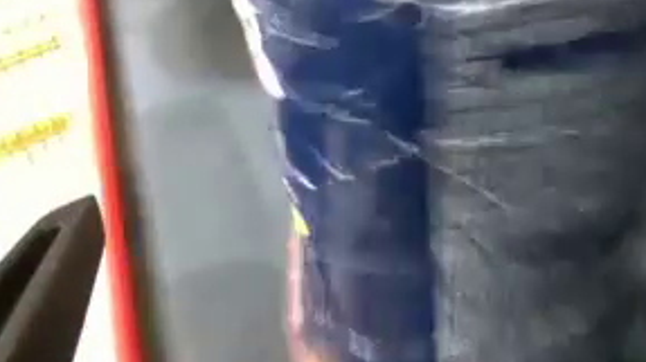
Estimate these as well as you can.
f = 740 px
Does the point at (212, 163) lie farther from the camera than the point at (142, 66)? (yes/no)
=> no
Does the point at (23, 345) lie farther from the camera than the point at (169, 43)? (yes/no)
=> no
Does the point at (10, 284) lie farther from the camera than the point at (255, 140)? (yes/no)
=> no
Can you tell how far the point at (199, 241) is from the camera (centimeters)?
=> 20.9 centimeters
